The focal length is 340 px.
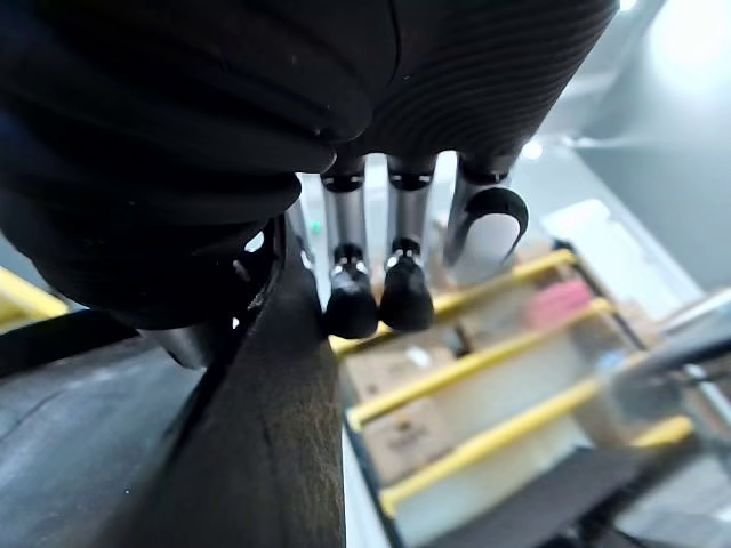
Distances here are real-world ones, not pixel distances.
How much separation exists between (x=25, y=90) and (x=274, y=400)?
2.35 inches

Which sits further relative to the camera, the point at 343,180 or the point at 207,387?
the point at 343,180

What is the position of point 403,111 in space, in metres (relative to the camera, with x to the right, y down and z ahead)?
(0.010, -0.037, 0.072)

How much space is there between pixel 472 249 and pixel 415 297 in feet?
0.09

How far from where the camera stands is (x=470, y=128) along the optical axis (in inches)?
3.07

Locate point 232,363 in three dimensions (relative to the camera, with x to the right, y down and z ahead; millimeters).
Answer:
(-22, 14, 62)

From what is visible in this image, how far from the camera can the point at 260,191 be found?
0.07m

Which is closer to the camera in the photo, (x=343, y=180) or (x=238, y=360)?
(x=238, y=360)

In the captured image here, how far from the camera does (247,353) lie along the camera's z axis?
0.222 feet

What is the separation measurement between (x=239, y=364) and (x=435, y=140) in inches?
2.62

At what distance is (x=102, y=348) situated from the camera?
14.2 cm

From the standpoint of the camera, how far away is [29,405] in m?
0.13

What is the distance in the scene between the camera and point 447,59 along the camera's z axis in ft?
0.20

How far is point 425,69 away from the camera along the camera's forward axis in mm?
62

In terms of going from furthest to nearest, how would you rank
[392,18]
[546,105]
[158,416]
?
[158,416]
[546,105]
[392,18]

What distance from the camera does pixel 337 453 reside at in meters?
0.09

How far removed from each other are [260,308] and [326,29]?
5.5 cm

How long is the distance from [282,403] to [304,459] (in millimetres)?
12

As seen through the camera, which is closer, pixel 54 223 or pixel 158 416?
pixel 54 223

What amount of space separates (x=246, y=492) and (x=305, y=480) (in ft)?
0.06

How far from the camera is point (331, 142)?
0.07 m

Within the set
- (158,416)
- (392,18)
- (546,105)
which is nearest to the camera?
(392,18)

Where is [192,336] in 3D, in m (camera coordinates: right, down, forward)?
(-0.046, 0.013, 0.097)
